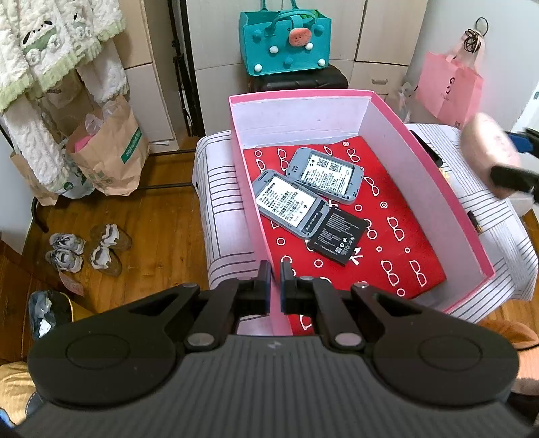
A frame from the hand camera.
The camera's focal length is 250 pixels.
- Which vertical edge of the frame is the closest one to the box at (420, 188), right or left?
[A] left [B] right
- B
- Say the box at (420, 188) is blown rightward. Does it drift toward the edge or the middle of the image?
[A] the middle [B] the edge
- B
